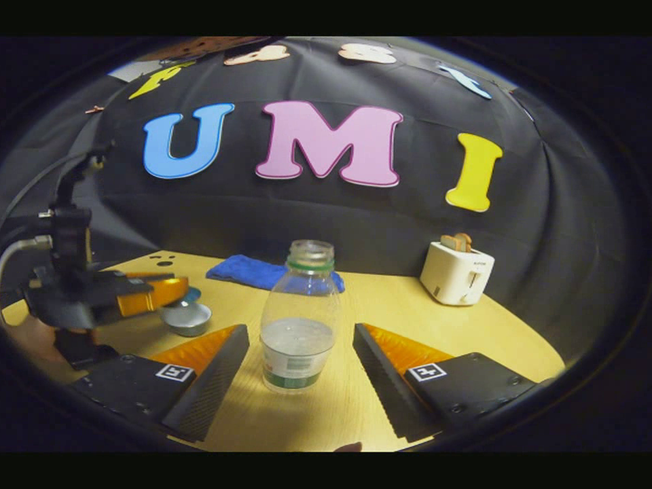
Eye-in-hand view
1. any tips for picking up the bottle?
Grip it gently around the body and keep it upright, since it has no cap and could spill.
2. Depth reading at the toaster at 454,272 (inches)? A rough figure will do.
Around 19 in.
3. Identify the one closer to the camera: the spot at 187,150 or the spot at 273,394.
The spot at 273,394 is nearer the lens.
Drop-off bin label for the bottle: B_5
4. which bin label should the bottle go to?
B_5
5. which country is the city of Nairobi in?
Kenya
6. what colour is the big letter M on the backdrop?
The letter M is pink.
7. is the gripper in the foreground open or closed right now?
Open
